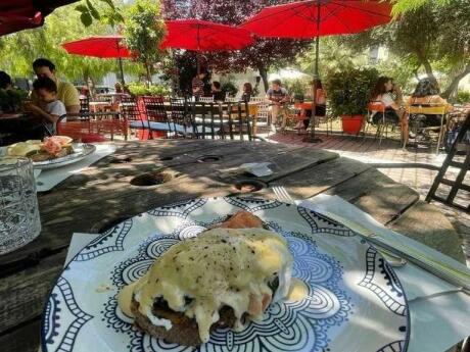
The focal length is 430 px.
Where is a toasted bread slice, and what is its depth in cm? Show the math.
Pixel: (179, 319)
Opposite edges: (163, 339), (256, 217)
Size in pixels = √((256 - 163)² + (339 - 217)²) = 153 px
Actual size ≈ 10.1 cm
Depth = focal length × actual size / size in pixels = 430 × 10.1 / 153 = 28.4 cm
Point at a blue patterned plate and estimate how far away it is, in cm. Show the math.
Pixel: (306, 323)
Opposite edges: (54, 287), (401, 287)
Size in pixels = 401 - 54 = 347 px
Actual size ≈ 24.9 cm
Depth = focal length × actual size / size in pixels = 430 × 24.9 / 347 = 30.9 cm
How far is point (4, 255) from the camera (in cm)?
37.9
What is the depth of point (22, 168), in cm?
40.4
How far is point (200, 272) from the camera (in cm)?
29.6
